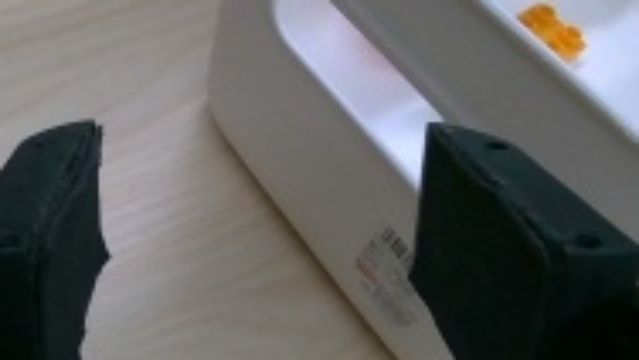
Q1. How much distance separates the camera from pixel (147, 303) (inches)?
A1. 10.1 inches.

Q2. Pixel (22, 290) — depth (inches)?
A2. 2.8 inches.

Q3. Work out how far pixel (222, 266) is from the camera's viewpoint. Use inches.
A3. 10.8 inches.

Q4. please estimate depth for pixel (474, 154)
Use inches.
A4. 3.1 inches.

Q5. which is deeper pixel (327, 120) or pixel (324, 286)
A5. Pixel (324, 286).

Q6. For this image, determine the depth of pixel (147, 242). Use inches.
A6. 10.6 inches.

